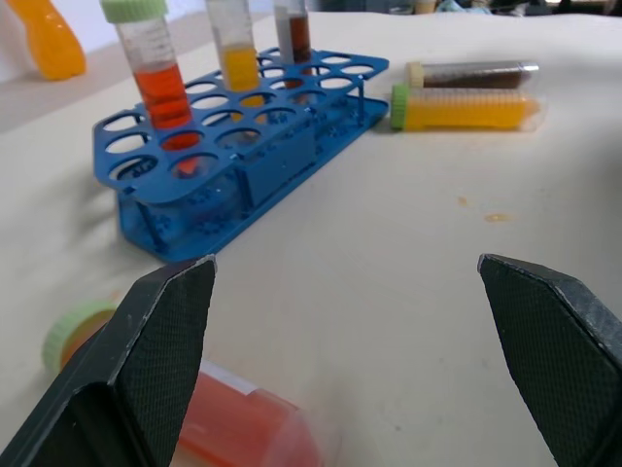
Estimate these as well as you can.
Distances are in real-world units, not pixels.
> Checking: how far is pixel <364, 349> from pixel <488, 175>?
around 160 millimetres
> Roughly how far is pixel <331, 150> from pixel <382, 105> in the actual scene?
around 94 millimetres
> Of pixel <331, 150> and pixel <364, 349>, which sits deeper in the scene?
pixel <331, 150>
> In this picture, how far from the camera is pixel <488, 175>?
around 256 millimetres
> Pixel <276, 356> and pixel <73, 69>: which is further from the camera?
pixel <73, 69>
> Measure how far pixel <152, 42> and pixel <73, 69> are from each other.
around 409 millimetres
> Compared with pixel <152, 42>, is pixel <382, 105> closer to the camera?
nope
